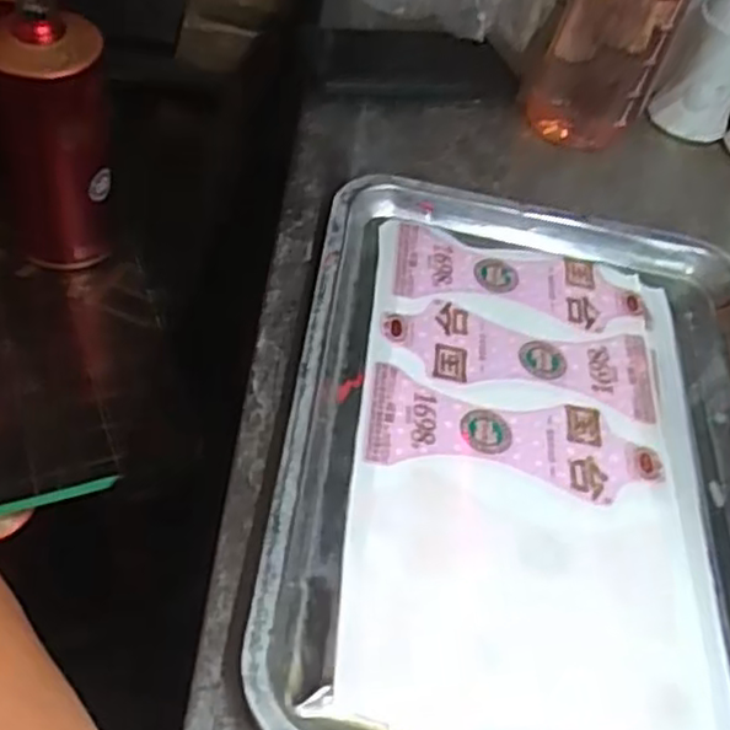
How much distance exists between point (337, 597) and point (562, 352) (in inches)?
7.95

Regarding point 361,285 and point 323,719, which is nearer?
point 323,719

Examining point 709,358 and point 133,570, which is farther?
point 133,570

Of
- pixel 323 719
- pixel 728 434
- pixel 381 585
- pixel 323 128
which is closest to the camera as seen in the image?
pixel 323 719

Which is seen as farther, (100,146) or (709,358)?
(100,146)

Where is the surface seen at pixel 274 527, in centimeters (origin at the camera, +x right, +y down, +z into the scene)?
(-3.9, 6.9, 36.3)

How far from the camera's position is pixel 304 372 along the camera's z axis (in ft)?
1.372

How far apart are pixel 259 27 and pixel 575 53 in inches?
14.49

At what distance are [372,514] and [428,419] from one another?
0.065m

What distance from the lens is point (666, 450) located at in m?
0.454

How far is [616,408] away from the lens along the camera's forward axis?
1.544ft

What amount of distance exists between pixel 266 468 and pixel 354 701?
10.9cm

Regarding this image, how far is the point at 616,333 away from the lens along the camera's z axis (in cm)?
50.2

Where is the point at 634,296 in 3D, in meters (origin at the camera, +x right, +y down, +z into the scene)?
(0.159, -0.041, 0.522)

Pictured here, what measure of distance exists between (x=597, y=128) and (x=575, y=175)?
35 millimetres

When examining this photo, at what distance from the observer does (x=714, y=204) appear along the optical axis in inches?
23.91

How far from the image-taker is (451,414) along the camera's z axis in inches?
17.48

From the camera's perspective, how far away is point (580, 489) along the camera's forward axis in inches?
16.97

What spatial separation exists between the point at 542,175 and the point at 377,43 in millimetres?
160

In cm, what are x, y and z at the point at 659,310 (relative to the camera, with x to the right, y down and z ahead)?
(17.2, -3.3, 51.9)

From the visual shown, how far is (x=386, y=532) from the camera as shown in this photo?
0.394 metres

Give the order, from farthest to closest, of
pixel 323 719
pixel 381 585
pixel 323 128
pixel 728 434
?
pixel 323 128 → pixel 728 434 → pixel 381 585 → pixel 323 719

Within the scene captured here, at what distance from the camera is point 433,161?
58.3cm
